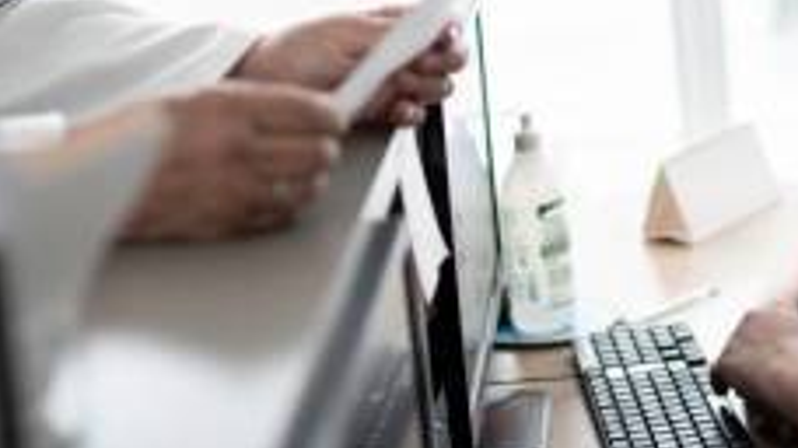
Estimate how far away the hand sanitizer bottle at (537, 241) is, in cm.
186.1
